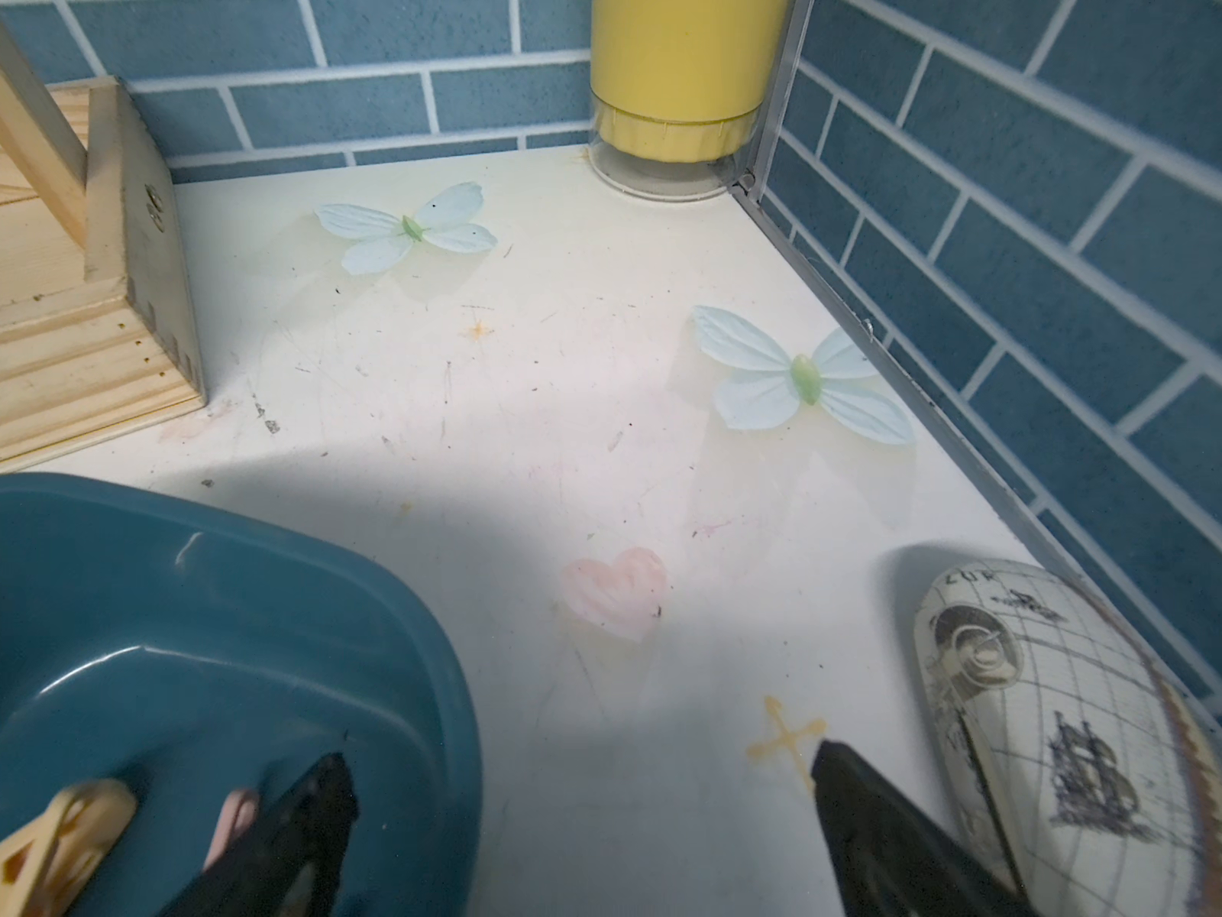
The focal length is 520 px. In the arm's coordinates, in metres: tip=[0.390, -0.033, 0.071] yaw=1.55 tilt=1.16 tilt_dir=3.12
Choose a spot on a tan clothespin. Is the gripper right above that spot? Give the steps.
Tan clothespin: pixel (38, 842)
Going straight down, the gripper lands at: (572, 821)
Offset right in the picture ~ -0.129 m
Offset up in the picture ~ -0.008 m
Picture right, in the arm's axes = (cos(yaw), sin(yaw)) = (cos(1.55), sin(1.55)) = (0.021, 1.000)
Picture up, in the arm's axes = (-sin(yaw), cos(yaw)) = (-1.000, 0.021)
Move = offset right * picture right + offset up * picture up = -0.129 * (0.021, 1.000) + (-0.008) * (-1.000, 0.021) = (0.005, -0.129) m
New position = tip + move = (0.390, -0.033) + (0.005, -0.129) = (0.395, -0.162) m
Distance to move = sqrt(0.005**2 + (-0.129)**2) = 0.129 m
Lined up (within 0.02 m)? 0.129 >= 0.02, so no
